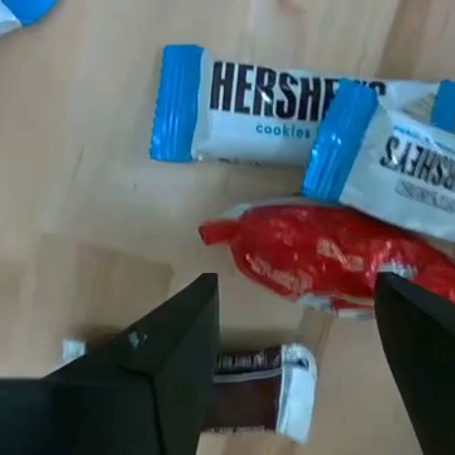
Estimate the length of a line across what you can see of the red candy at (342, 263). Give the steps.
Real size ≈ 2.9 cm
Edge pixels: (331, 310), (356, 212)
Size in pixels = √((356 - 331)² + (310 - 212)²) = 101 px
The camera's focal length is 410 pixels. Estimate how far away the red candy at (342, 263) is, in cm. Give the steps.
Depth = focal length · real size / size in pixels = 410 · 2.9 / 101 = 11.8 cm
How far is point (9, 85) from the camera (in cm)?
11.8
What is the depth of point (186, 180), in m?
0.127
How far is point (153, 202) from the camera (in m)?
0.126
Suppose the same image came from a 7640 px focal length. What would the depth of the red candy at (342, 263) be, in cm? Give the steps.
Depth = focal length · real size / size in pixels = 7640 · 2.9 / 101 = 219.4 cm
